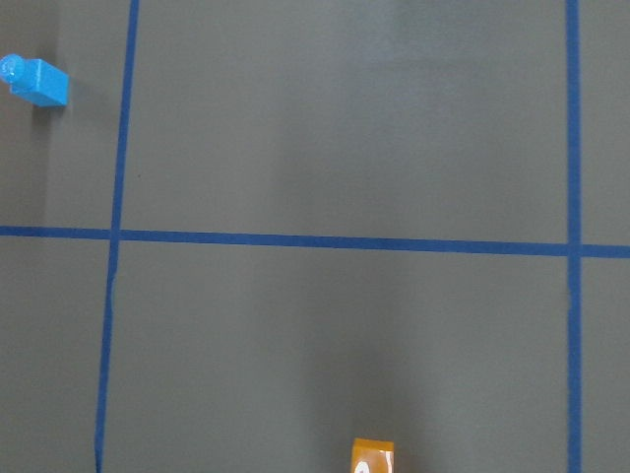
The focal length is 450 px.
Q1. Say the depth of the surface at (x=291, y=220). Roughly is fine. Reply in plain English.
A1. Looking through the camera, the surface at (x=291, y=220) is about 0.40 metres away.

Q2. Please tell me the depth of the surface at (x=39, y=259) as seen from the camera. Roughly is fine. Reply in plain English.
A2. In camera coordinates, the surface at (x=39, y=259) has a depth of 0.44 metres.

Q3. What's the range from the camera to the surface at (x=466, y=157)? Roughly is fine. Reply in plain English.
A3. The camera's distance to the surface at (x=466, y=157) comes out to 0.38 metres.

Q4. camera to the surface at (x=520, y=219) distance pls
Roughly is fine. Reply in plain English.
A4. Relative to the camera, the surface at (x=520, y=219) sits at a depth of 0.37 metres.

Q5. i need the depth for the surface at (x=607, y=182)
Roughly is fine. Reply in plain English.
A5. The photo places the surface at (x=607, y=182) at a depth of 0.36 metres.

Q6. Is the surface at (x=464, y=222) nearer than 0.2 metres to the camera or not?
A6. no

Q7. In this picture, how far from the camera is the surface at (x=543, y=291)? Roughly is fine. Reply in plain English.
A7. As far as I can tell, the surface at (x=543, y=291) is 0.36 metres from the camera.

